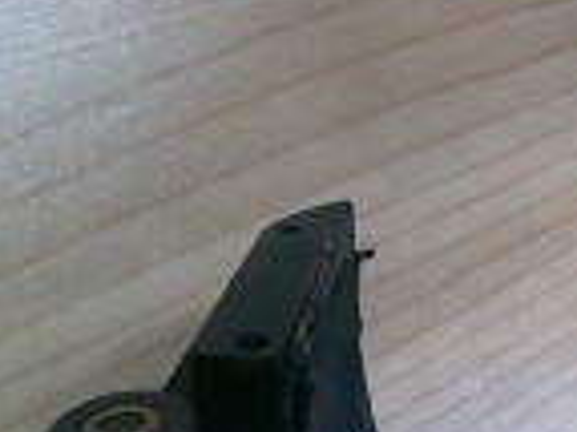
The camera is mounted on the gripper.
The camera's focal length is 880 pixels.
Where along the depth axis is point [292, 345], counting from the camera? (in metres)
Approx. 0.079 metres.
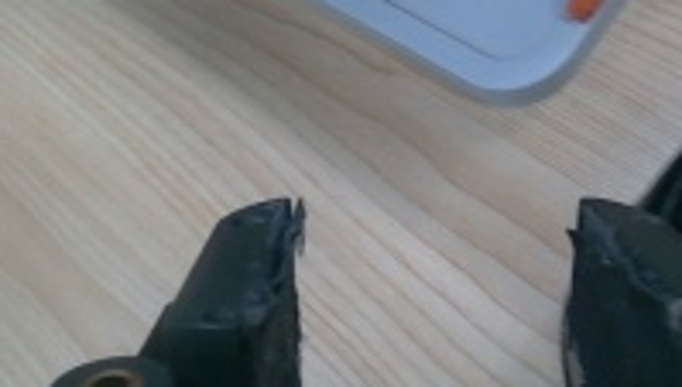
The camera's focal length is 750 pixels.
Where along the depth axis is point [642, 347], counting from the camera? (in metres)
Approx. 0.078 metres.
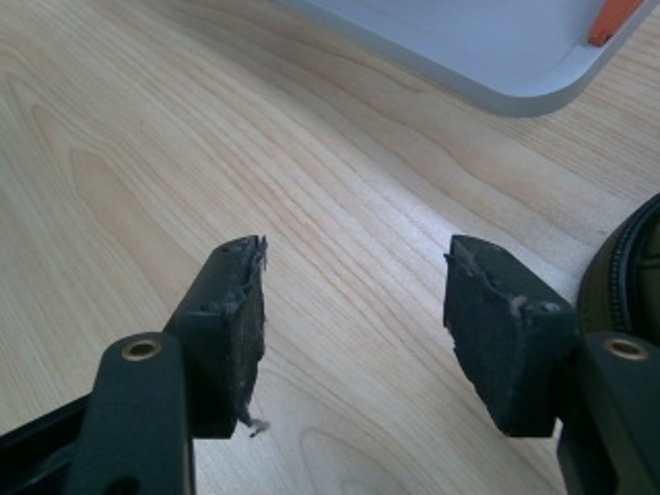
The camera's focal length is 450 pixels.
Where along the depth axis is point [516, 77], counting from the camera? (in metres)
Approx. 0.162 metres.
